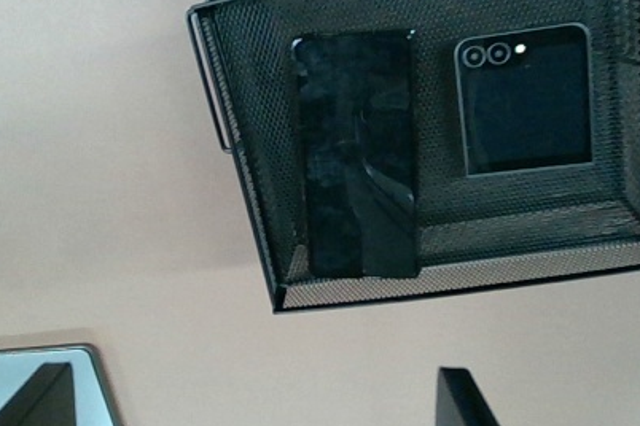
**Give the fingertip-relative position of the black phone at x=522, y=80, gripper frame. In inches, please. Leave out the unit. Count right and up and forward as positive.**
(5.3, 3.2, 7.4)

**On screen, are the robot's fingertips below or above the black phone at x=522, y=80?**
below

